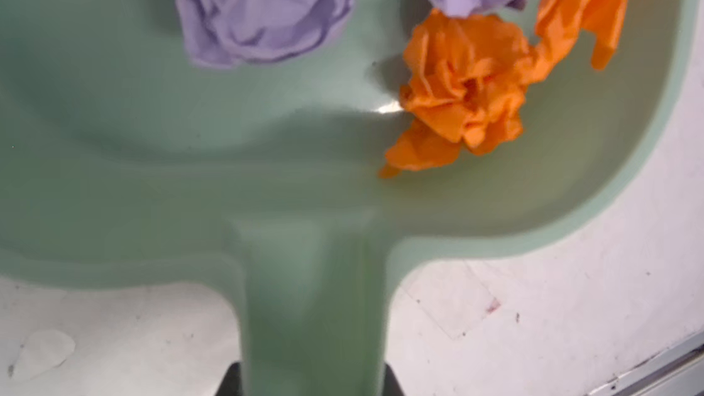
Input: left or right of the gripper, the green dustpan near (5, 94)?
Output: left
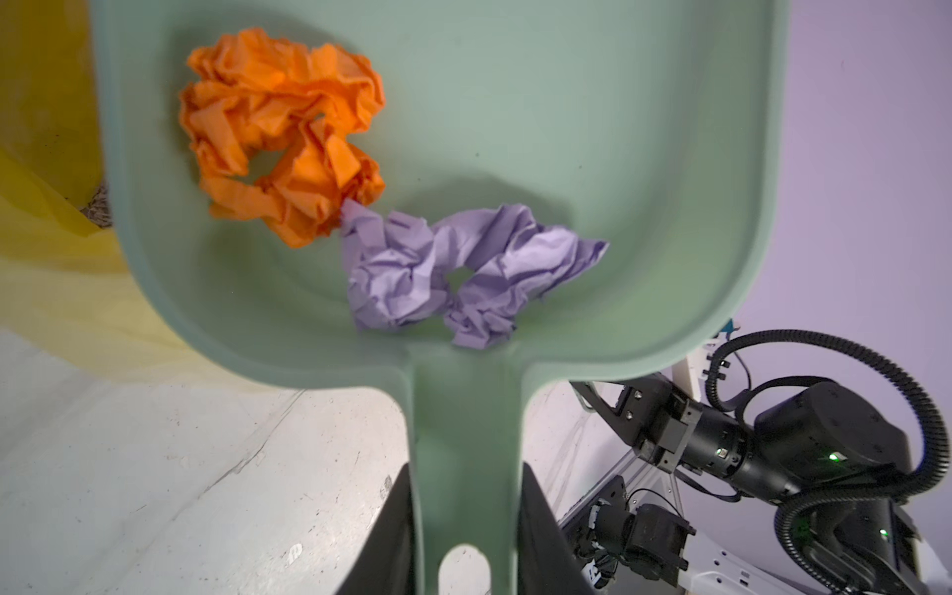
Input: left or right of the gripper, the pale-green plastic dustpan near (600, 112)?
Output: right
